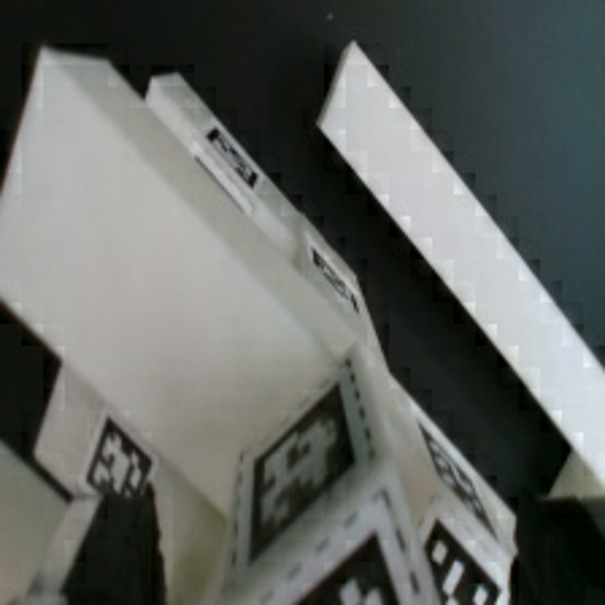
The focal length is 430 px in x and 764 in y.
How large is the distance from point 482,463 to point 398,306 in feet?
0.205

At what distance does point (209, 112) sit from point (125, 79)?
0.035 metres

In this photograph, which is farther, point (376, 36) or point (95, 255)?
point (376, 36)

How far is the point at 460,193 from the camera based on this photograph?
0.522ft

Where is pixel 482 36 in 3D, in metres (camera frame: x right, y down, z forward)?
(0.073, -0.062, 0.179)

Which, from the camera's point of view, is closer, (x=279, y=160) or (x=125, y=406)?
(x=125, y=406)

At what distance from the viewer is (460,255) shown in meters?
0.162

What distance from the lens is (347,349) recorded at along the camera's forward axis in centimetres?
10.4

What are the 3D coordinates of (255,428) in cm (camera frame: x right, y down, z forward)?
(-1.2, 1.6, 9.5)

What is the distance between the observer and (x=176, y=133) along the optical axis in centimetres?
15.4

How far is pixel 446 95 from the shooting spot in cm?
18.2

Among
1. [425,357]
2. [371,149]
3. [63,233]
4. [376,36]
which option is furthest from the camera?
[425,357]

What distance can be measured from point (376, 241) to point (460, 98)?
0.049 meters

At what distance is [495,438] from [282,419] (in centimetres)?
15.0

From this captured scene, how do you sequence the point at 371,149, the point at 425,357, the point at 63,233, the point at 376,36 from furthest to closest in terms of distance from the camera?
the point at 425,357 → the point at 376,36 → the point at 371,149 → the point at 63,233

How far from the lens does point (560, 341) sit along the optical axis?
0.552ft

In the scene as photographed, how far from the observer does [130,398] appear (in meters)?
0.093

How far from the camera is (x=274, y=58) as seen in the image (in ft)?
0.582

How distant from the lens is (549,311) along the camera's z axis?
6.55 inches

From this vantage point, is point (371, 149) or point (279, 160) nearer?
point (371, 149)

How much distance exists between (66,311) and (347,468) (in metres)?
0.062

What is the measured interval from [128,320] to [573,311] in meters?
0.194

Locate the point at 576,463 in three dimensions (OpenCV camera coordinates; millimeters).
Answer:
(128, 44, 203)
